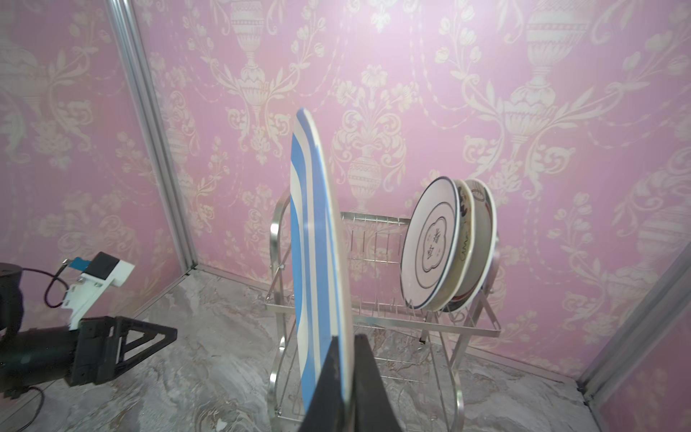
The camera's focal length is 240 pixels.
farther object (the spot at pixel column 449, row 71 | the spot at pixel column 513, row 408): spot at pixel column 513, row 408
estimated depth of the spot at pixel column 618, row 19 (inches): 13.6
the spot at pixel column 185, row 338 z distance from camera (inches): 24.1
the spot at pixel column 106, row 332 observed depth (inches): 12.3
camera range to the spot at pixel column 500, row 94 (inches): 16.7
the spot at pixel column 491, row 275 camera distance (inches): 13.1
